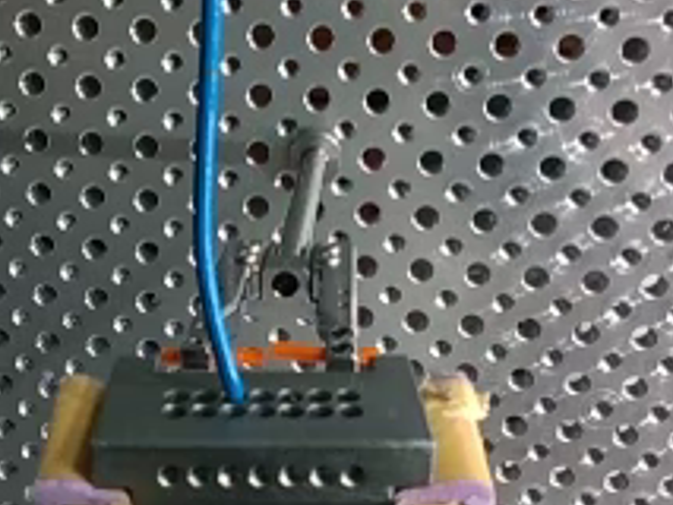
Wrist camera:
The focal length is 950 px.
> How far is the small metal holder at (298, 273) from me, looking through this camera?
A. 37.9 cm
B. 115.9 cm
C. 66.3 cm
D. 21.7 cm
D
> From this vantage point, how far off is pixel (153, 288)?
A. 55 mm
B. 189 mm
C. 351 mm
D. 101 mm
C
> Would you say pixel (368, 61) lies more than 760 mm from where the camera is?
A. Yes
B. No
B
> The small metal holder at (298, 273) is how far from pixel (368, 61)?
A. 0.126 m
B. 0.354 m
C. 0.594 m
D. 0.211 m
A
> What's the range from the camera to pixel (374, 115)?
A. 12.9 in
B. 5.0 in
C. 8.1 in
A
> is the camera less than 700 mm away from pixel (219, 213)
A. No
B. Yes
B
